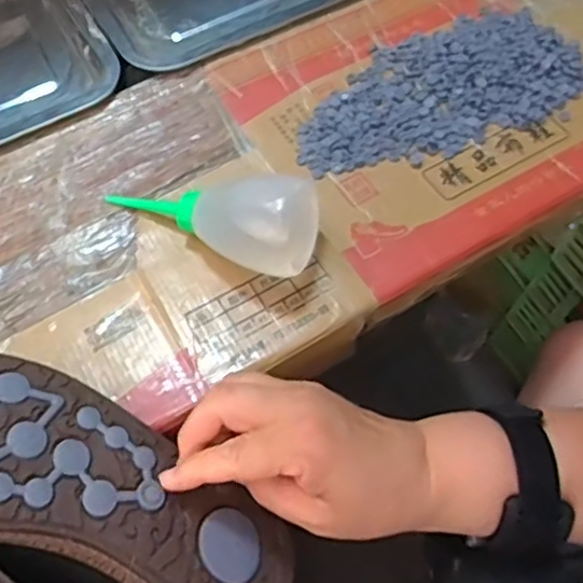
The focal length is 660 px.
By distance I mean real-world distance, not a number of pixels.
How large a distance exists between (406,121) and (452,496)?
11.25 inches

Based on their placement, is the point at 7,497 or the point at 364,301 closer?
the point at 7,497

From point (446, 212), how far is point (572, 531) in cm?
21.2

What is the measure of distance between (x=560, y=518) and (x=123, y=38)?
1.541ft

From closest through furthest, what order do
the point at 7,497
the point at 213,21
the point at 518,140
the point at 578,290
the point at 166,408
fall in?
1. the point at 7,497
2. the point at 166,408
3. the point at 518,140
4. the point at 213,21
5. the point at 578,290

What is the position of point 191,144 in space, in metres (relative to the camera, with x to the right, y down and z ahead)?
(-0.078, -0.115, 0.498)

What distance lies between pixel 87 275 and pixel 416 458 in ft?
0.794

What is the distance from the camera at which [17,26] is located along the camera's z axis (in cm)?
56.5

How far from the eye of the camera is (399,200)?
48.3cm

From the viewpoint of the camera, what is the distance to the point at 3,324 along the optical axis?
429 millimetres

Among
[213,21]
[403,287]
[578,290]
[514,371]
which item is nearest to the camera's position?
[403,287]

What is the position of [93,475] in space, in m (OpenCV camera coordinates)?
(-0.104, 0.094, 0.353)

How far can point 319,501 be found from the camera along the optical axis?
34.6cm

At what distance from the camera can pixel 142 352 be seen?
422 millimetres

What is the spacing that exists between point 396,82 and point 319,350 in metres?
0.242

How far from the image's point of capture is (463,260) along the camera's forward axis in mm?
469

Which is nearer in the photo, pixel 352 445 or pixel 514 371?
pixel 352 445

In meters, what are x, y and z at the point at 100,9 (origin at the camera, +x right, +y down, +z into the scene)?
(-0.171, -0.254, 0.556)

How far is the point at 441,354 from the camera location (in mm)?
1128

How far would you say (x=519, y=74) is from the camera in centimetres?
53.0

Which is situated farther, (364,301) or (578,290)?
(578,290)

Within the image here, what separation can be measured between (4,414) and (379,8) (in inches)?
18.03

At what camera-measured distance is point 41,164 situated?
1.603 ft
